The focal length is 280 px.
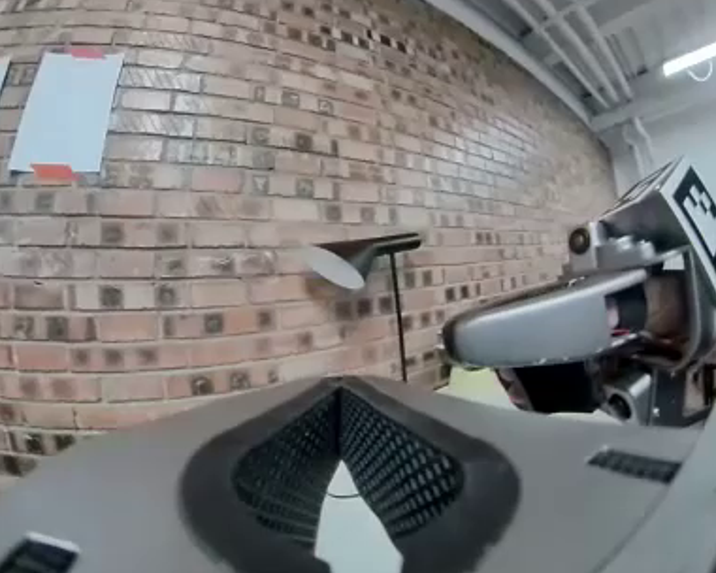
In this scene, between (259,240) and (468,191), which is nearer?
(259,240)

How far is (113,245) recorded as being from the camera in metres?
0.430

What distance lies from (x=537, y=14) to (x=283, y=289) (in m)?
2.049

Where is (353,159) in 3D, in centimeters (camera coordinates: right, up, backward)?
(-0.9, 33.8, -70.7)

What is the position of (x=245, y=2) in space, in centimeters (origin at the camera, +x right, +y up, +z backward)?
(-30.5, 78.2, -51.6)

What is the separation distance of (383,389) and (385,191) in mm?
726

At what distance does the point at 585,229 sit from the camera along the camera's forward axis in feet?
0.540

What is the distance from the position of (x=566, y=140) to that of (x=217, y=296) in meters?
2.363

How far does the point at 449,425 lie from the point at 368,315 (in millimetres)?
666

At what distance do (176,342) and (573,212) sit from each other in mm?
2136

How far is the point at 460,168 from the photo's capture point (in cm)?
94.5

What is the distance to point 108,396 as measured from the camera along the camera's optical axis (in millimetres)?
430

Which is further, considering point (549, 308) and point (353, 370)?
point (353, 370)

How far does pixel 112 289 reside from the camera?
1.422 ft

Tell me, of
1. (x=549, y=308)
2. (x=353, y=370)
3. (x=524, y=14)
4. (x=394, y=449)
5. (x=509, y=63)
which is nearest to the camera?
(x=394, y=449)

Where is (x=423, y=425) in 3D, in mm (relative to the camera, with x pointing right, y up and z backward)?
(18, -38, -75)

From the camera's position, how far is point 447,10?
38.74 inches

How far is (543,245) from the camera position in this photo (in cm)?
128.3

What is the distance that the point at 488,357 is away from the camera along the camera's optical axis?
131mm

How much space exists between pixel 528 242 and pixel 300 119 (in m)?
1.106

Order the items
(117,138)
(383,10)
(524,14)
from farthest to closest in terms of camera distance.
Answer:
(524,14), (383,10), (117,138)

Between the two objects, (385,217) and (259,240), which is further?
(385,217)

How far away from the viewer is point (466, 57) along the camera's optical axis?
1.031 metres
